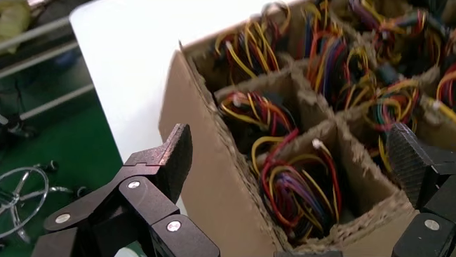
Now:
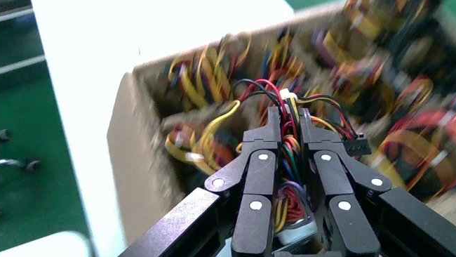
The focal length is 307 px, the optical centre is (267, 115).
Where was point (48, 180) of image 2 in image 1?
hidden
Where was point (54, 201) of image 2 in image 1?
hidden
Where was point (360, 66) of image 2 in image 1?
[402, 20]
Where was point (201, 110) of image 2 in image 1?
[250, 80]
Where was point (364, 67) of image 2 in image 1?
[406, 19]
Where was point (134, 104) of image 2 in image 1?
[188, 77]
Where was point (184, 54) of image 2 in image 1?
[226, 31]
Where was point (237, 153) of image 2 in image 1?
[290, 116]
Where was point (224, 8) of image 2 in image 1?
[249, 13]
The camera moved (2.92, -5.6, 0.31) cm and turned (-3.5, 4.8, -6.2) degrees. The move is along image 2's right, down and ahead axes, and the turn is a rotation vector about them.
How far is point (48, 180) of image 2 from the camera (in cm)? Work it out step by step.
Match in image 1: hidden, so can't triangulate
Depth by eye ≈ 138.9 cm
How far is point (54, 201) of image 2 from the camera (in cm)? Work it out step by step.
Match in image 1: hidden, so can't triangulate
Depth by eye ≈ 134.5 cm
